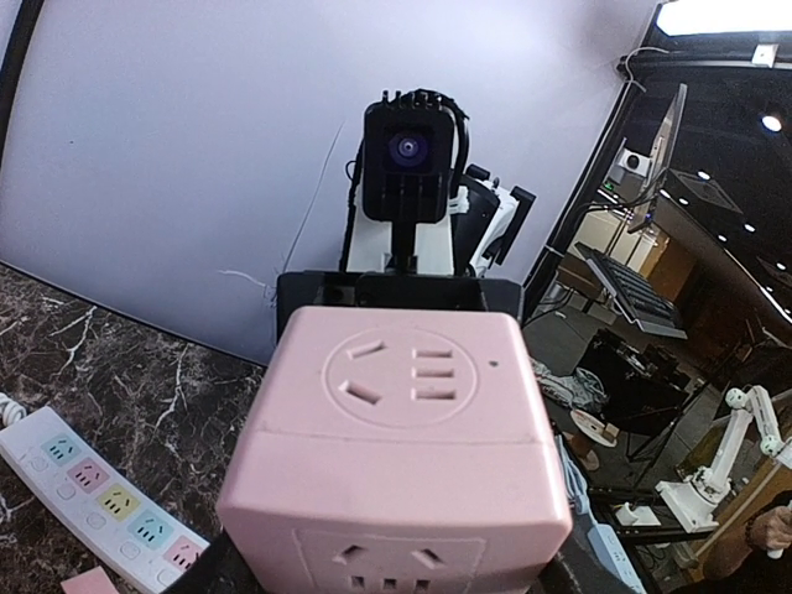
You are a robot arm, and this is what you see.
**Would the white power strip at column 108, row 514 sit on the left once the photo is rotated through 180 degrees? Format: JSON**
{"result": "no"}

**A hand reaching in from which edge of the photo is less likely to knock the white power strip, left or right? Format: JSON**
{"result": "right"}

